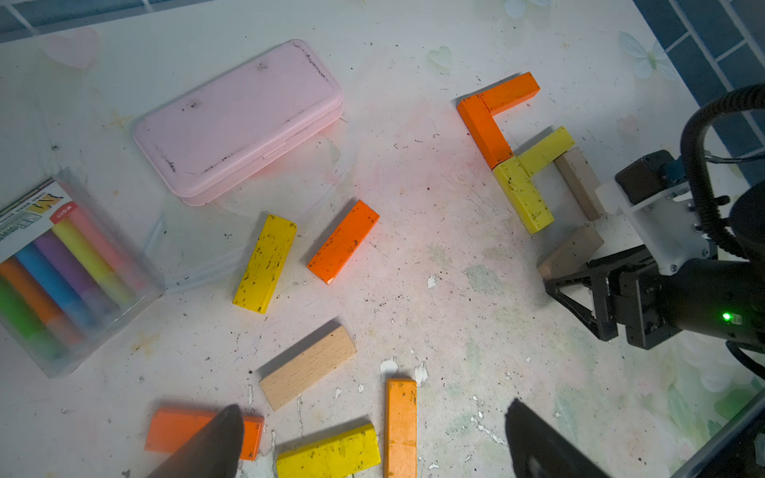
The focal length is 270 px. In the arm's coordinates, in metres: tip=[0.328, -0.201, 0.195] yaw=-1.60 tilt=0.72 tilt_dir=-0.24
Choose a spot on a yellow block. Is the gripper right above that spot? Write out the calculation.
Yellow block: pixel (346, 453)
Where the gripper would land: (342, 354)
Error right in the picture ≈ 0.006 m
Error up in the picture ≈ -0.080 m
Picture right, in the arm's axes = (cos(yaw), sin(yaw)) = (cos(-1.60), sin(-1.60)) = (-0.029, -1.000)
Picture up, in the arm's axes = (-sin(yaw), cos(yaw)) = (1.000, -0.029)
Move = error right · picture right + error up · picture up = 0.006 · (-0.029, -1.000) + (-0.080) · (1.000, -0.029) = (-0.080, -0.004) m
New position = tip + move = (0.328, -0.201) + (-0.080, -0.004) = (0.248, -0.205) m
Length of the move = √((-0.080)² + (-0.004)²) = 0.080 m
Lined up (within 0.02 m)? 0.080 ≥ 0.02, so no
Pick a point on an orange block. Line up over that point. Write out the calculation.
Orange block: pixel (354, 228)
Where the gripper would land: (342, 354)
Error right in the picture ≈ 0.010 m
Error up in the picture ≈ 0.118 m
Picture right, in the arm's axes = (cos(yaw), sin(yaw)) = (cos(-1.60), sin(-1.60)) = (-0.029, -1.000)
Picture up, in the arm's axes = (-sin(yaw), cos(yaw)) = (1.000, -0.029)
Move = error right · picture right + error up · picture up = 0.010 · (-0.029, -1.000) + 0.118 · (1.000, -0.029) = (0.118, -0.013) m
New position = tip + move = (0.328, -0.201) + (0.118, -0.013) = (0.446, -0.214) m
Length of the move = √(0.118² + (-0.013)²) = 0.119 m
Lined up already (within 0.02 m)? 0.119 ≥ 0.02, so no
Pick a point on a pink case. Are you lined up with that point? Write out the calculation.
Pink case: pixel (221, 132)
Where the gripper would land: (342, 354)
Error right in the picture ≈ -0.123 m
Error up in the picture ≈ 0.197 m
Picture right, in the arm's axes = (cos(yaw), sin(yaw)) = (cos(-1.60), sin(-1.60)) = (-0.029, -1.000)
Picture up, in the arm's axes = (-sin(yaw), cos(yaw)) = (1.000, -0.029)
Move = error right · picture right + error up · picture up = -0.123 · (-0.029, -1.000) + 0.197 · (1.000, -0.029) = (0.201, 0.117) m
New position = tip + move = (0.328, -0.201) + (0.201, 0.117) = (0.529, -0.084) m
Length of the move = √(0.201² + 0.117²) = 0.233 m
Lined up (within 0.02 m)? 0.233 ≥ 0.02, so no
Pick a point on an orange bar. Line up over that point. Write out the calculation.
Orange bar: pixel (474, 112)
Where the gripper would land: (342, 354)
Error right in the picture ≈ 0.156 m
Error up in the picture ≈ 0.267 m
Picture right, in the arm's axes = (cos(yaw), sin(yaw)) = (cos(-1.60), sin(-1.60)) = (-0.029, -1.000)
Picture up, in the arm's axes = (-sin(yaw), cos(yaw)) = (1.000, -0.029)
Move = error right · picture right + error up · picture up = 0.156 · (-0.029, -1.000) + 0.267 · (1.000, -0.029) = (0.262, -0.164) m
New position = tip + move = (0.328, -0.201) + (0.262, -0.164) = (0.590, -0.365) m
Length of the move = √(0.262² + (-0.164)²) = 0.309 m
Lined up already (within 0.02 m)? 0.309 ≥ 0.02, so no
